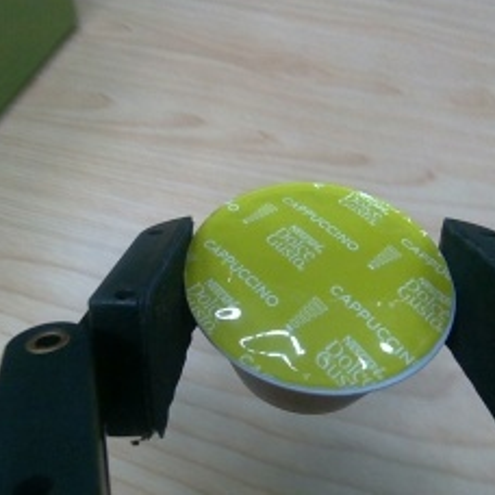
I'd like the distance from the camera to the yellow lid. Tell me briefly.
Roughly 0.079m from the viewpoint.

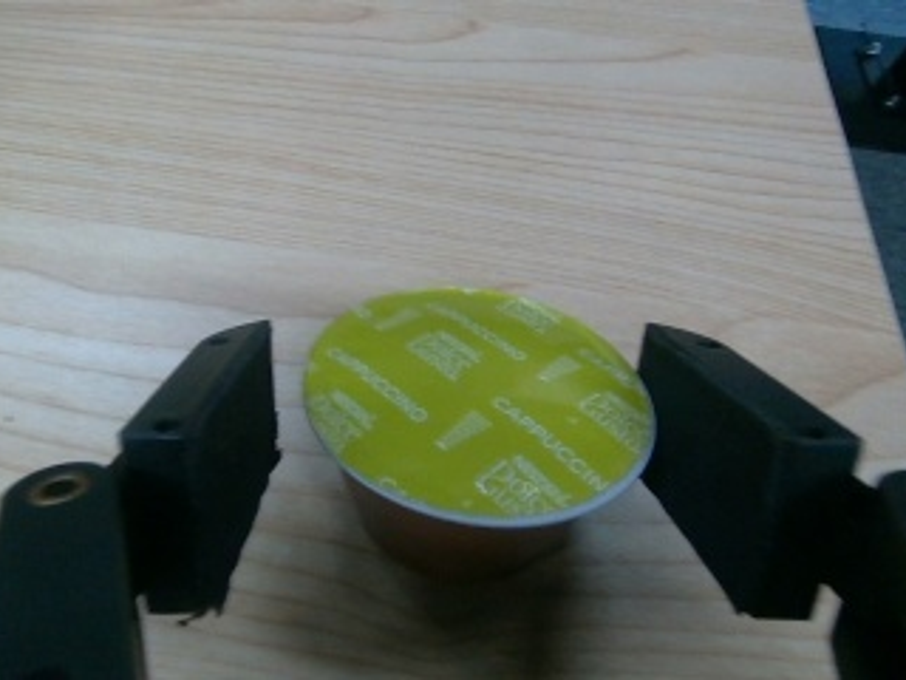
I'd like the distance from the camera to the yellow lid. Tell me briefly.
Roughly 0.079m from the viewpoint.

